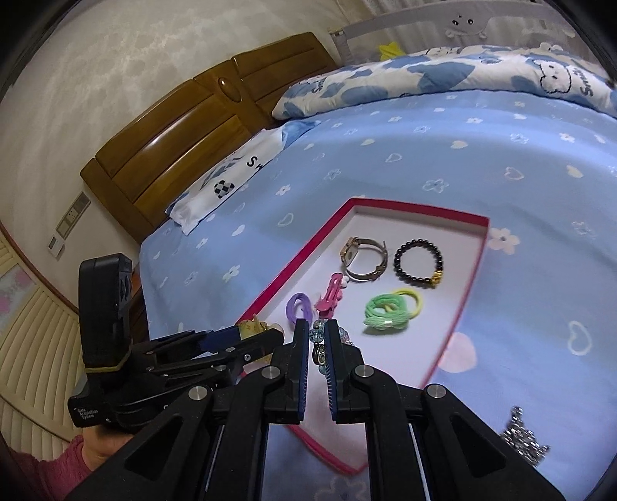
Question: Please report how much more distance separates the camera from the point at (142, 231) than from the point at (307, 139). Use cm.
Answer: 12.7 cm

Question: Could you work out the distance between the point at (294, 295) and the point at (142, 231)? Use cm.
Answer: 103.6 cm

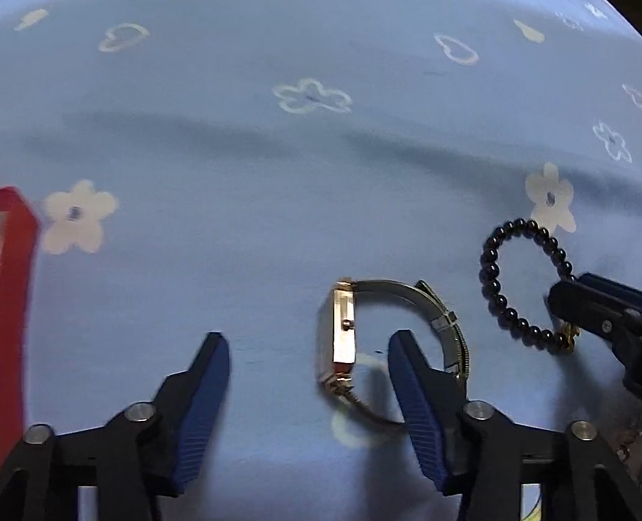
Question: Please report how much more distance separates the camera from the point at (179, 210) than from the point at (257, 387). Use cm.
Answer: 2.1 cm

Question: Could you work out the distance between the point at (367, 344) and the point at (179, 210)? Use cm.
Answer: 7.3 cm

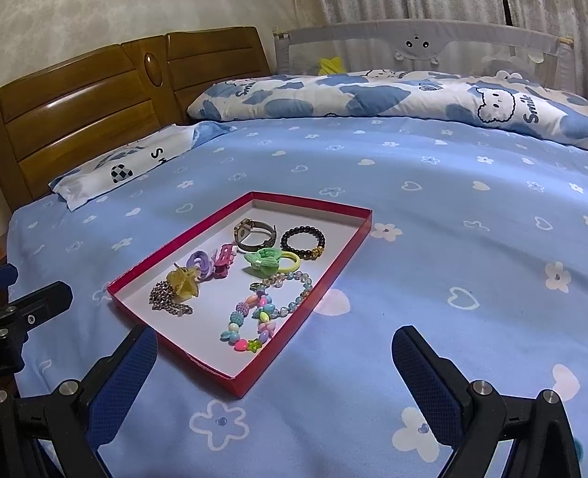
Question: Please report how much more distance separates the camera from the point at (146, 132) than from the point at (287, 440). Use cm.
Answer: 100.4 cm

Question: Could you work out the distance between the point at (115, 252) and the point at (258, 66)? Use cm.
Answer: 170.8 cm

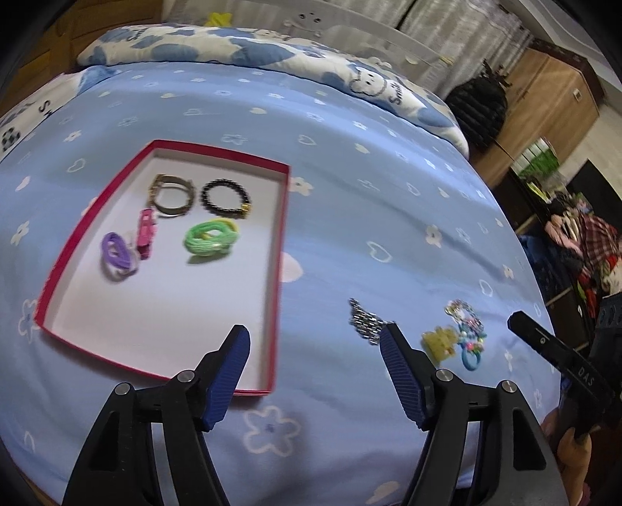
Question: Please report how much more distance separates the camera from the point at (147, 203) than from the point at (332, 459). Use cm.
Answer: 7.6 cm

Question: Could you work out the distance between the point at (467, 291) and the point at (330, 461)? Use cm.
Answer: 33.0 cm

